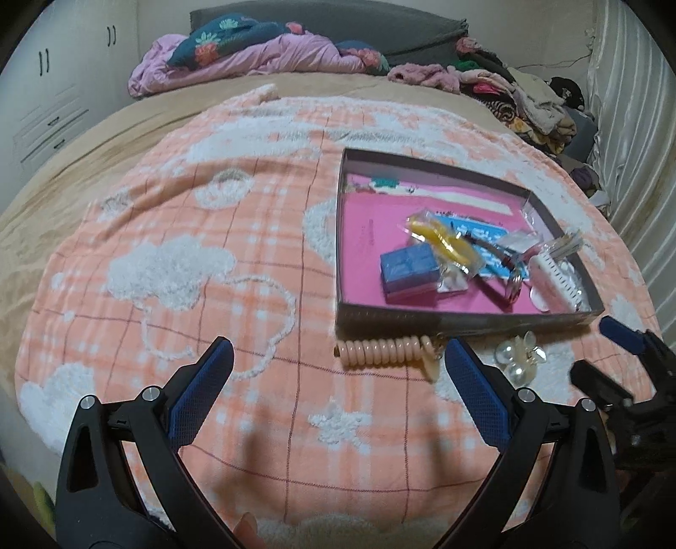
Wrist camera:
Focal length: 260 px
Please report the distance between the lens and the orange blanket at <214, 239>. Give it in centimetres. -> 23.3 centimetres.
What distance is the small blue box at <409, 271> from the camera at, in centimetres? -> 18.4 centimetres.
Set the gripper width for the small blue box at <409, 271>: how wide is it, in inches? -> 1.7 inches.
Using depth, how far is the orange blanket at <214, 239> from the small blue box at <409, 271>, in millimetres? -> 181 millimetres.
